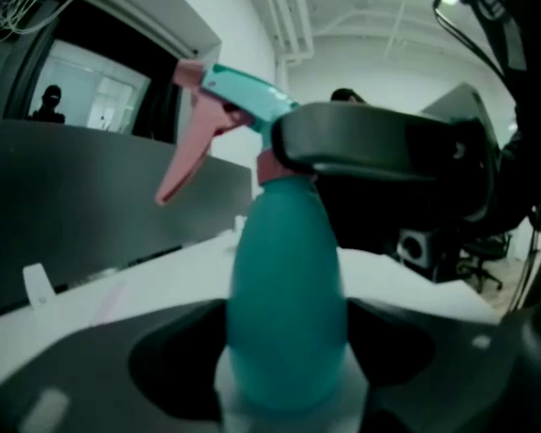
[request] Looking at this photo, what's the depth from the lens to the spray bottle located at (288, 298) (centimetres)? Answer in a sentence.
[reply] It's 5.7 cm away.
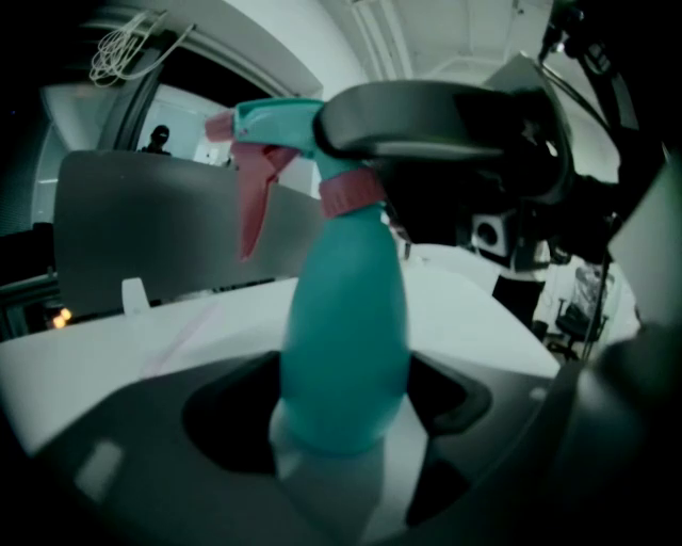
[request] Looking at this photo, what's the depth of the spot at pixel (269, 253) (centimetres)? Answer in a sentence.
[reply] It's 37.0 cm away.
